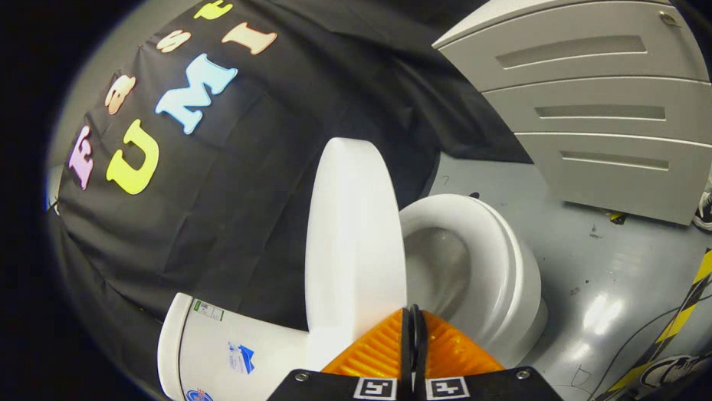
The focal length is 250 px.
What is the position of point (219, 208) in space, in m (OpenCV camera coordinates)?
(-0.564, 0.033, 0.917)

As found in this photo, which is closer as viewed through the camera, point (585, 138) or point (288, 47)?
point (585, 138)

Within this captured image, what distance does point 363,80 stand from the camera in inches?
39.36

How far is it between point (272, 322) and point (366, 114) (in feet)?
3.802

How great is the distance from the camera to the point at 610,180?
0.934ft

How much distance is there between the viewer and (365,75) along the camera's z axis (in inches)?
38.23

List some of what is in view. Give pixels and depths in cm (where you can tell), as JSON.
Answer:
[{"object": "drawer cabinet", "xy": [594, 105], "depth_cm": 19.8}, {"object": "bowl", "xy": [490, 267]}, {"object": "floor", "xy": [609, 289], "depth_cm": 29.8}, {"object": "toilet lid", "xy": [352, 228]}]

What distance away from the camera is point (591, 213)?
0.418 metres

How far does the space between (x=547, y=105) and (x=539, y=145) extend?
127mm

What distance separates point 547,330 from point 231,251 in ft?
3.647

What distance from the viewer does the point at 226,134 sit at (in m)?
0.913

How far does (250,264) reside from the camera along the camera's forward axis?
96.0 centimetres

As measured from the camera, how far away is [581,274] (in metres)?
0.382

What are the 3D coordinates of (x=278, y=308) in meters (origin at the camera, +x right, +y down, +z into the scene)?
(-0.376, 0.538, 0.998)

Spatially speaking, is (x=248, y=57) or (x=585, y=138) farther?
(x=248, y=57)

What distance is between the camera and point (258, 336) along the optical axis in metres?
0.396

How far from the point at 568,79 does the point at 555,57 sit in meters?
0.043

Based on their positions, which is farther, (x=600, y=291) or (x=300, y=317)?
(x=300, y=317)
